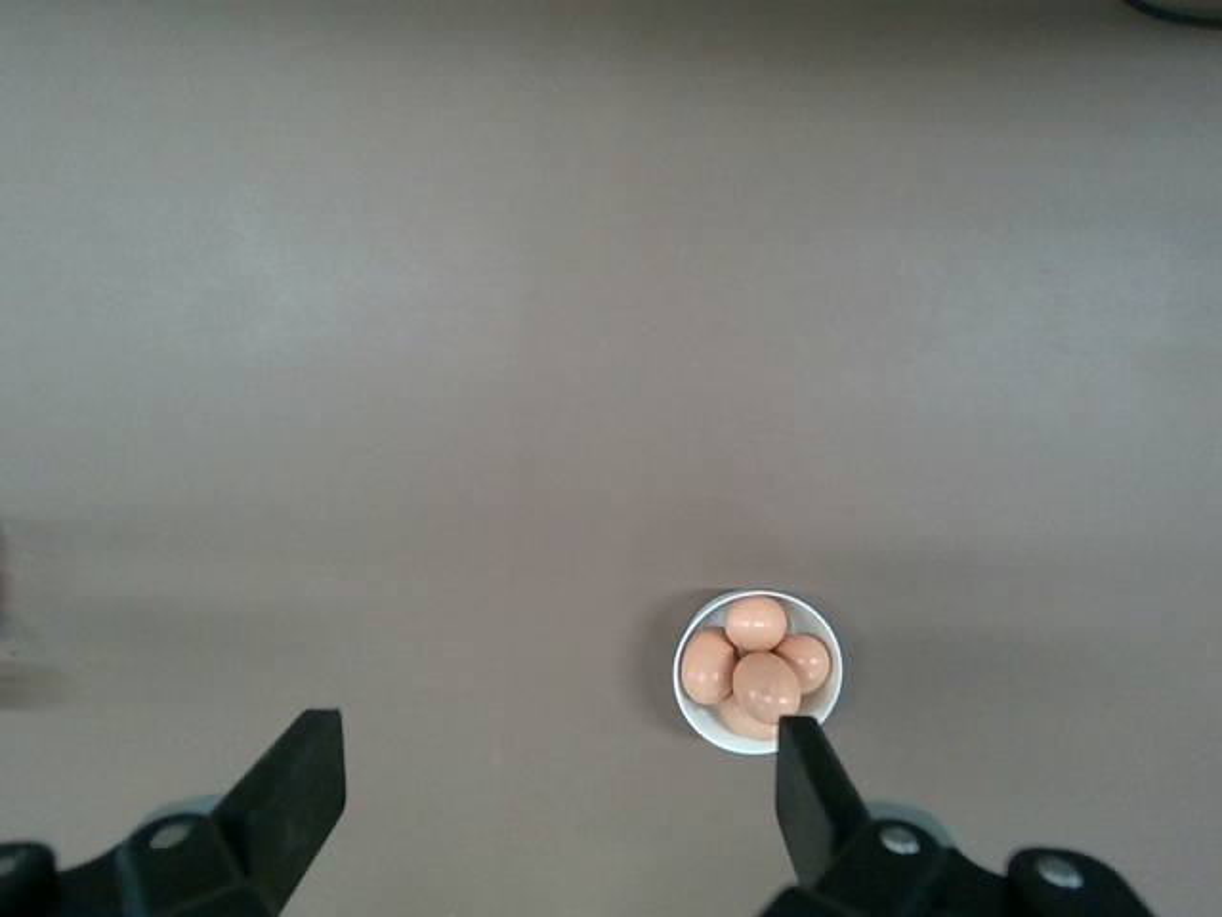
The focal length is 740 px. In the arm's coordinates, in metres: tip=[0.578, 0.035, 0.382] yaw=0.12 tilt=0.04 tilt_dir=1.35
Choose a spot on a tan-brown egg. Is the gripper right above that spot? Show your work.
Tan-brown egg: at (804, 650)
Going straight down, the gripper lands at: (588, 503)
Error right in the picture ≈ 0.150 m
Error up in the picture ≈ -0.101 m
Picture right, in the arm's axes = (cos(yaw), sin(yaw)) = (cos(0.12), sin(0.12)) = (0.993, 0.120)
Picture up, in the arm's axes = (-sin(yaw), cos(yaw)) = (-0.120, 0.993)
Move = error right × picture right + error up × picture up = 0.150 × (0.993, 0.120) + (-0.101) × (-0.120, 0.993) = (0.161, -0.082) m
Goal = tip + move = (0.578, 0.035) + (0.161, -0.082) = (0.739, -0.047) m
Distance to move = √(0.161² + (-0.082)²) = 0.181 m
Lined up (within 0.02 m)? 0.181 ≥ 0.02, so no
